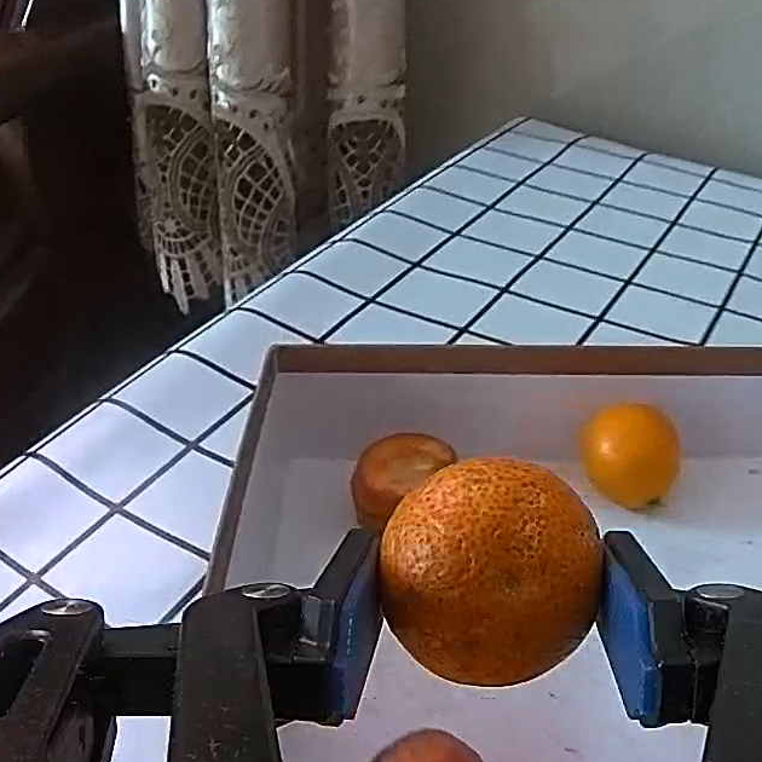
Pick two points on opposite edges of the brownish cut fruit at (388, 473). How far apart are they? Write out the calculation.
Physical span: about 3.2 cm
Edge pixels: (354, 506), (431, 435)
Span in the image = sqrt((431 - 354)^2 + (506 - 435)^2) = 105 px
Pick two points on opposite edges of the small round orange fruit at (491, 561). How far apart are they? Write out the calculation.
Physical span: about 3.5 cm
Edge pixels: (491, 459), (491, 686)
Span in the image = 686 - 459 = 227 px
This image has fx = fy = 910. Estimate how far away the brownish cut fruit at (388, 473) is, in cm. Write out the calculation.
Distance from the camera = focal length * physical span / span in the image = 910 * 3.2 / 105 = 27.7 cm
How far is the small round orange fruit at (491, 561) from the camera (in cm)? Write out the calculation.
Distance from the camera = focal length * physical span / span in the image = 910 * 3.5 / 227 = 14.0 cm
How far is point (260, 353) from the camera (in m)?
0.355
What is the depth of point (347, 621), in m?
0.109
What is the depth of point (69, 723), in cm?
7.4
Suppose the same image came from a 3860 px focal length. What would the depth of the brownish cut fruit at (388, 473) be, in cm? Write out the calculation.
Distance from the camera = focal length * physical span / span in the image = 3860 * 3.2 / 105 = 117.6 cm
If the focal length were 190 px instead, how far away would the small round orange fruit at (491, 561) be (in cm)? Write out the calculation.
Distance from the camera = focal length * physical span / span in the image = 190 * 3.5 / 227 = 2.9 cm
